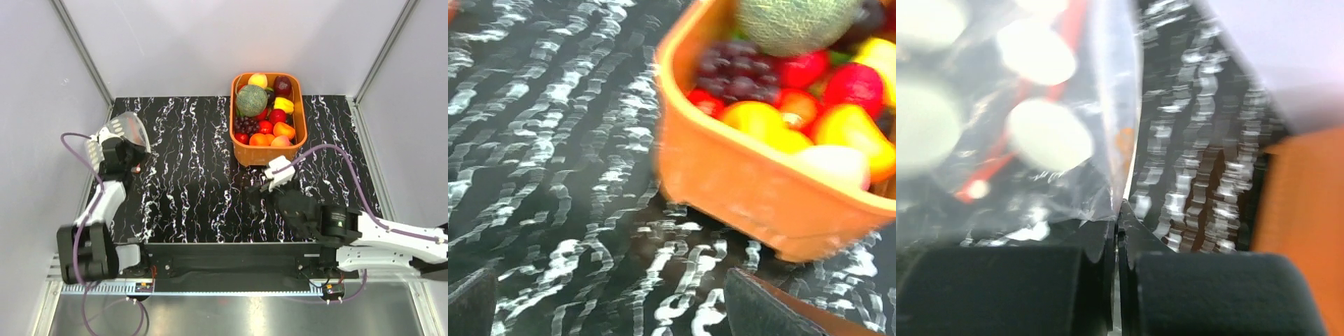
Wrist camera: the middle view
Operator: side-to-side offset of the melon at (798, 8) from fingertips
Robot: Roughly 7.2 inches to the right for the melon at (798, 8).
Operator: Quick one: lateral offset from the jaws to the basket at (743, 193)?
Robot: About 5.0 inches to the right, I think.
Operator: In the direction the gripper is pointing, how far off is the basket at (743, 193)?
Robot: 7.5 inches forward.
